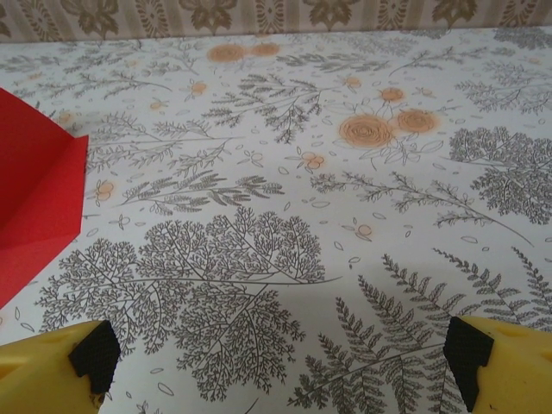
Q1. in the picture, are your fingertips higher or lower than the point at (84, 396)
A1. In the picture, the fingertips appear higher than the point at (84, 396).

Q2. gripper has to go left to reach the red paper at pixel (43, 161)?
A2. yep

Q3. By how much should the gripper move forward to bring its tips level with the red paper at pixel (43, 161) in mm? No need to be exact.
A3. 163mm.

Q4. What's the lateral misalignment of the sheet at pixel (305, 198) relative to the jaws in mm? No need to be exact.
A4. Roughly 17mm right for the sheet at pixel (305, 198).

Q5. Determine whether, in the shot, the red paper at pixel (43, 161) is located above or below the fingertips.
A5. The red paper at pixel (43, 161) appears above the fingertips in the shot.

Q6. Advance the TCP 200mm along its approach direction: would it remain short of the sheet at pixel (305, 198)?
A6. nope

